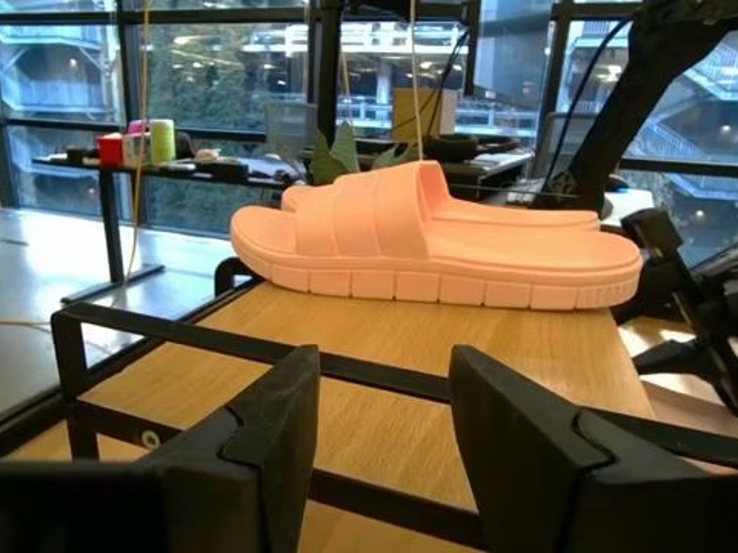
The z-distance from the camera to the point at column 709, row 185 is 2.8 meters.
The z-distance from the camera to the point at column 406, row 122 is 1.2 meters.
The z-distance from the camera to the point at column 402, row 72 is 2.9 meters.
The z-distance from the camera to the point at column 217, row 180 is 2.0 meters.
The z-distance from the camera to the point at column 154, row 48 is 3.4 meters.
